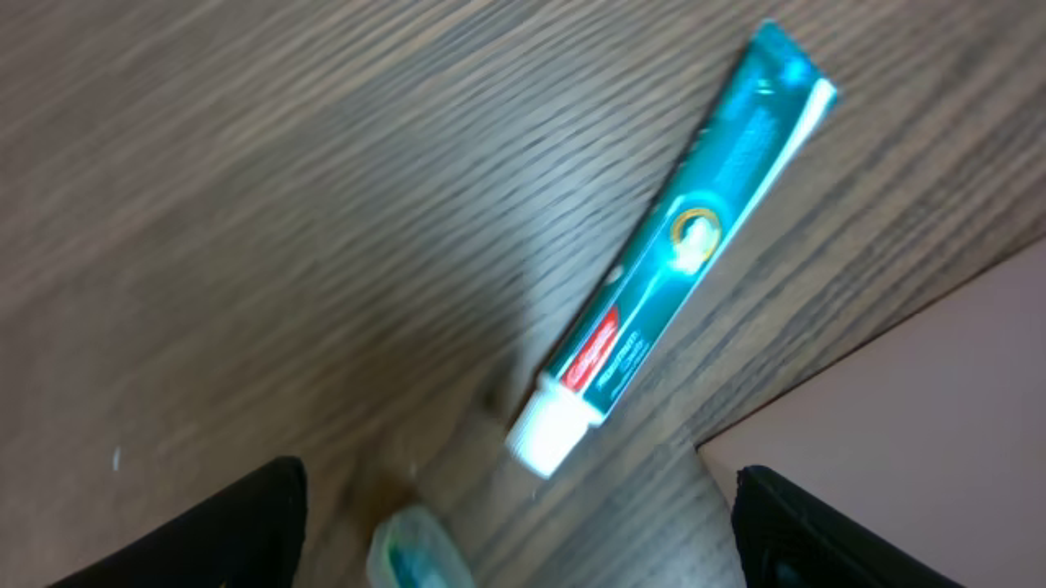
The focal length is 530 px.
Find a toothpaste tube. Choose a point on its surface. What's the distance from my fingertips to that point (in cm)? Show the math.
Where the fingertips would meet: at (520, 483), depth ≈ 9.5 cm
Toothpaste tube: at (778, 97), depth ≈ 15.6 cm
Ahead = object depth − fingertip depth = 15.6 − 9.5 = 6.1 cm
Right of the fingertips ≈ 7.6 cm
Down from the fingertips ≈ -9.2 cm
Total distance = √(ahead² + right² + down²) = √(6.1² + 7.6² + (-9.2)²) = 13.4 cm
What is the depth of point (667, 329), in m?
0.164
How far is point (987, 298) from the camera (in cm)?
17.0
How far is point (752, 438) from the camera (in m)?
0.166
